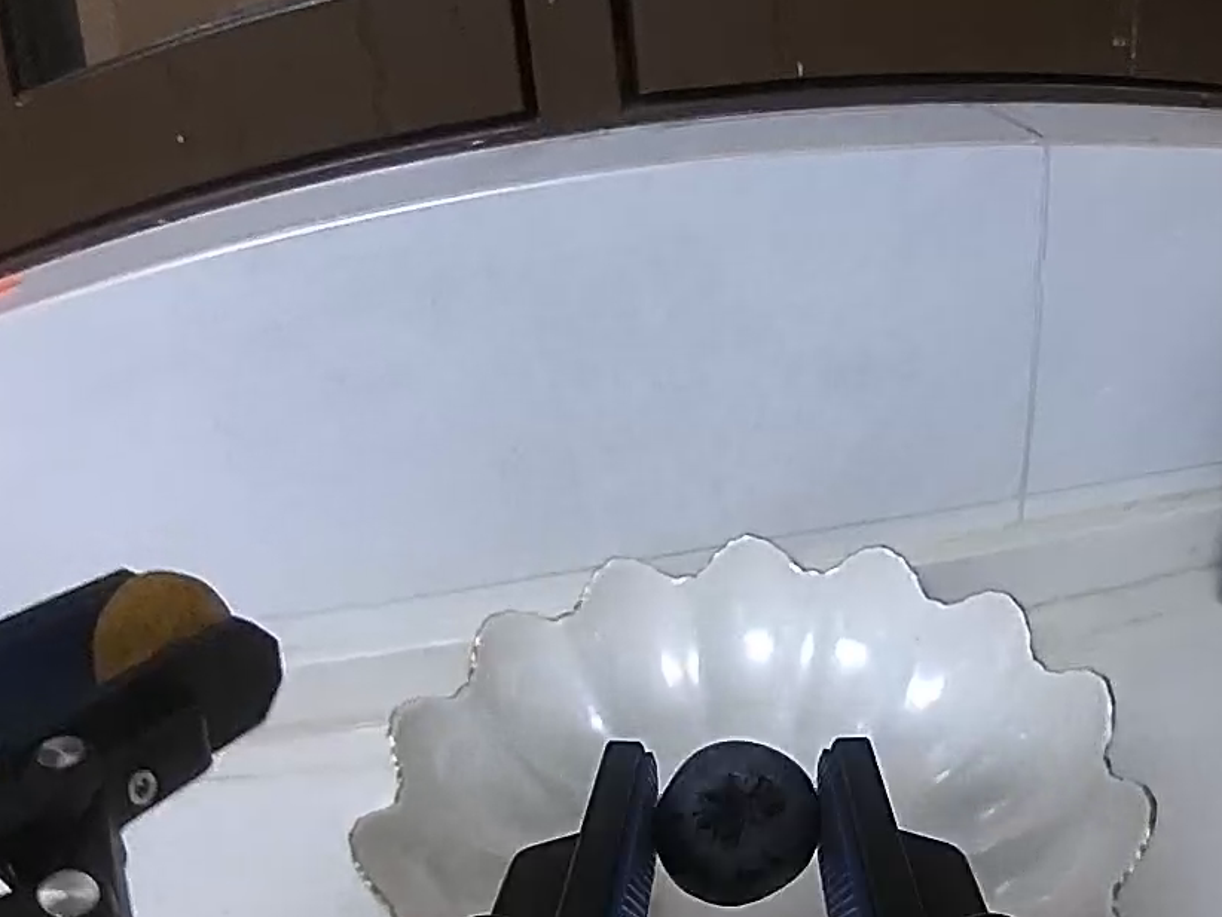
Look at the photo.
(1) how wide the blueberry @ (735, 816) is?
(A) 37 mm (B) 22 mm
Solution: (B) 22 mm
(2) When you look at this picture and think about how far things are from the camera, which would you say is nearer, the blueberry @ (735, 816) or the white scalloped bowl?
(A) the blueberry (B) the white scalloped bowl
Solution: (A) the blueberry
